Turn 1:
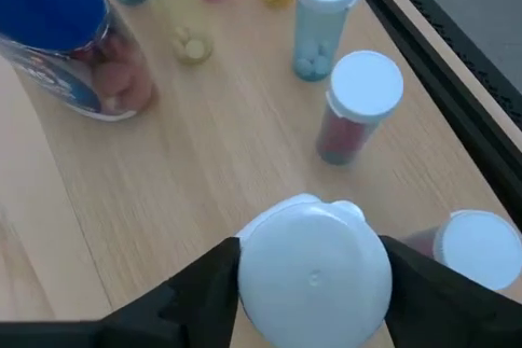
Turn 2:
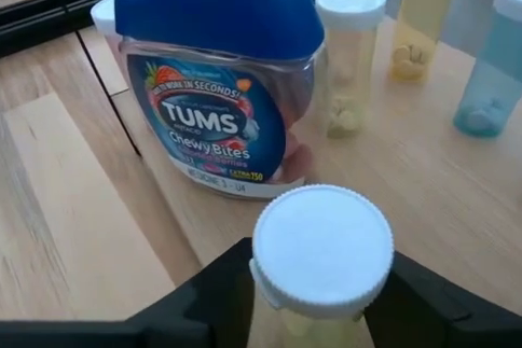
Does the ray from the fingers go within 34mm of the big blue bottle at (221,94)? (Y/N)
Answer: N.
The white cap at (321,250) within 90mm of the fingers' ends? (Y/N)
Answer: Y.
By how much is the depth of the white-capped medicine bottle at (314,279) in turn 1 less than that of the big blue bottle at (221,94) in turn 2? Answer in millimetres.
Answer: 23mm.
